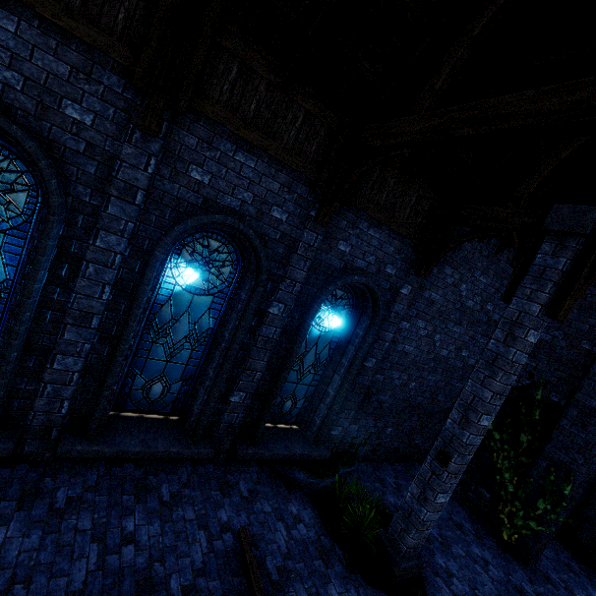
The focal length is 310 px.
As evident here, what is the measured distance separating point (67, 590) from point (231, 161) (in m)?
5.89

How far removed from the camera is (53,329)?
451cm

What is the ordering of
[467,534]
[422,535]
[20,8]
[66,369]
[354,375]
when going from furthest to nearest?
[467,534]
[354,375]
[422,535]
[66,369]
[20,8]

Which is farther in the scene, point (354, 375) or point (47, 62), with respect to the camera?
point (354, 375)

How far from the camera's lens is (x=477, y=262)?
834cm

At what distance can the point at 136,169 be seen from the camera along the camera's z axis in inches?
168

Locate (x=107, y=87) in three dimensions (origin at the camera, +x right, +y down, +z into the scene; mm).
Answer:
(-2383, -2646, 3911)

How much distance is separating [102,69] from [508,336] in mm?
6944

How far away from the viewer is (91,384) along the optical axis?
4.99 meters

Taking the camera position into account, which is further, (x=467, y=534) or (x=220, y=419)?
(x=467, y=534)

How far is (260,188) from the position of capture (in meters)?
5.16

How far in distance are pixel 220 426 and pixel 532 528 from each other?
7.89 meters

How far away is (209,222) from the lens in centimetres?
475

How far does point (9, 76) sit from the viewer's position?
3.51 metres

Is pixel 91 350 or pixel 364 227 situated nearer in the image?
pixel 91 350

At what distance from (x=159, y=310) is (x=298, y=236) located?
2.78 m

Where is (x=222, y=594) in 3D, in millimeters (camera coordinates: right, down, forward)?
(-1030, 4064, 4354)

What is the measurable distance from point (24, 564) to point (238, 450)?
330 centimetres

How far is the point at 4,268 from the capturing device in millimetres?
4352

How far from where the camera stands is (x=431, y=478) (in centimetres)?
559

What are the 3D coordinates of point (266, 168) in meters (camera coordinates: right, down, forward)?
(-0.52, -2.11, 5.10)

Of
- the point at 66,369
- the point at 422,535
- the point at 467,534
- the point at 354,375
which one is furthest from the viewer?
the point at 467,534

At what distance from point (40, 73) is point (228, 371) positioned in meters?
4.78
